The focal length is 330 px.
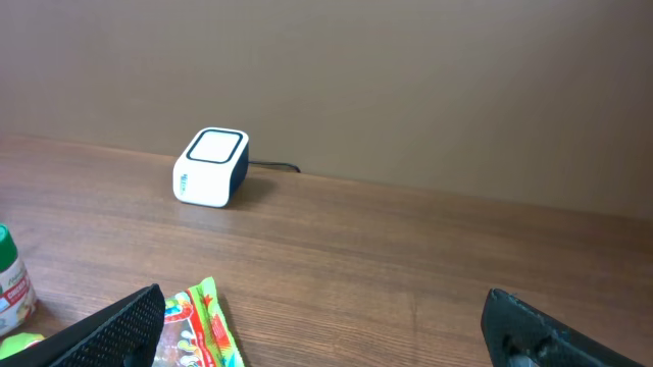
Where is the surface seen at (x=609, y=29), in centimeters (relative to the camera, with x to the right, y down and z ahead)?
(40.6, -21.8, 46.6)

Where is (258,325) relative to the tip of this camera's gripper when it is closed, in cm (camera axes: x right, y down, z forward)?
(-6.1, 10.2, 21.9)

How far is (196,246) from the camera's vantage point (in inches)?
16.30

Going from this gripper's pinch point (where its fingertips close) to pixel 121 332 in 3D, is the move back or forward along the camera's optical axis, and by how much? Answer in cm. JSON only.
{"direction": "back", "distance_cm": 1.9}

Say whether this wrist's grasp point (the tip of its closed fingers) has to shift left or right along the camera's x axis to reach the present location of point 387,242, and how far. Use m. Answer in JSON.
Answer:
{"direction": "right", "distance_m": 0.088}

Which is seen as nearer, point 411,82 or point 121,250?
point 121,250

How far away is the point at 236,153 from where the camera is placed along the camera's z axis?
518 mm

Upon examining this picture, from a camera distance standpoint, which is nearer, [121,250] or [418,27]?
[121,250]

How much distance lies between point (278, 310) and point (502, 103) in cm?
46.6

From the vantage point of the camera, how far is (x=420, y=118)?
563 millimetres

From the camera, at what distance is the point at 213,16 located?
544 mm

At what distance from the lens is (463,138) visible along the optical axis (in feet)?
1.855

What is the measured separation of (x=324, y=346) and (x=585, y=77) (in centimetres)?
53.8

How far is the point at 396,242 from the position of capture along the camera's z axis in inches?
18.09

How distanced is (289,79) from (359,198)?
23.8 cm

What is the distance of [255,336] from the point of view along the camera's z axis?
30.2cm

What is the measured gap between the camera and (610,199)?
57.0cm

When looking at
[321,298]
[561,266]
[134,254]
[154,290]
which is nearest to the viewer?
[154,290]

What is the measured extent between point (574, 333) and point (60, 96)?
84.5cm

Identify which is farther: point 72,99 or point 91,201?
point 72,99

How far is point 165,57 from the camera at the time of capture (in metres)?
0.586

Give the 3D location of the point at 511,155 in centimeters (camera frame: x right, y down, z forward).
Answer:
(32.3, -4.6, 56.5)

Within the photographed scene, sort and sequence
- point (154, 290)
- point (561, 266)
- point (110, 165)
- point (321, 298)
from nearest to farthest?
point (154, 290) → point (321, 298) → point (561, 266) → point (110, 165)

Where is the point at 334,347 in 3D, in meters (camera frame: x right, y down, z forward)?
(0.010, 0.150, 0.300)

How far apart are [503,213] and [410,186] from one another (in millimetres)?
162

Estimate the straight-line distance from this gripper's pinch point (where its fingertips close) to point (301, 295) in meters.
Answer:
0.275

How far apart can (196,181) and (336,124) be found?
255 millimetres
